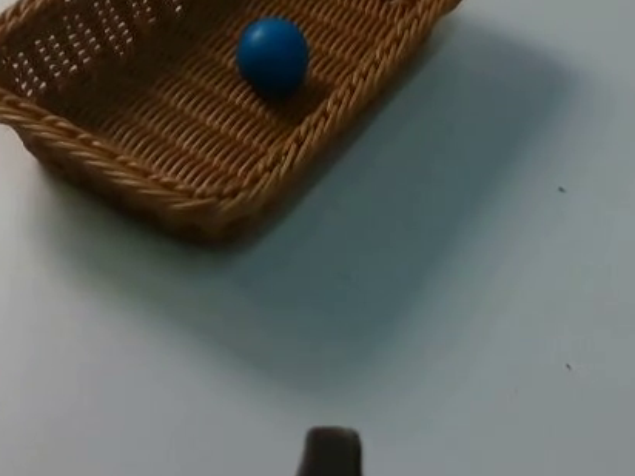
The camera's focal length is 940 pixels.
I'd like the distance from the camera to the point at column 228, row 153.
~21.2 in

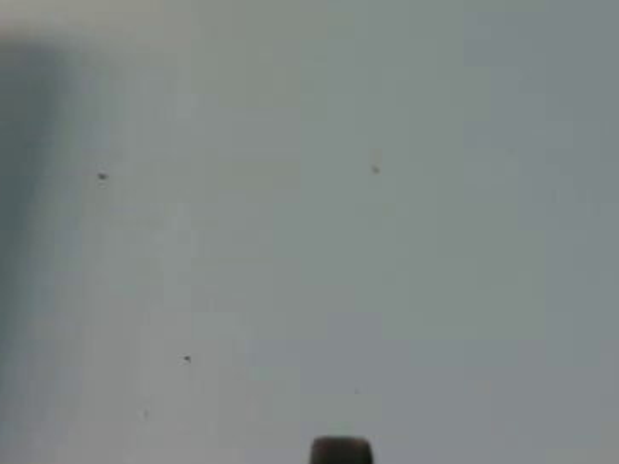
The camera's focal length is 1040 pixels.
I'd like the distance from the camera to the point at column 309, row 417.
~17.3 in

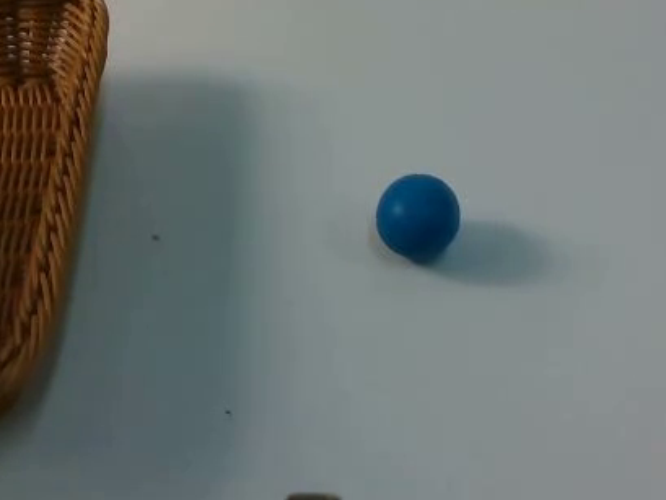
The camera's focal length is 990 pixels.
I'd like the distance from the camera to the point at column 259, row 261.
~20.7 in

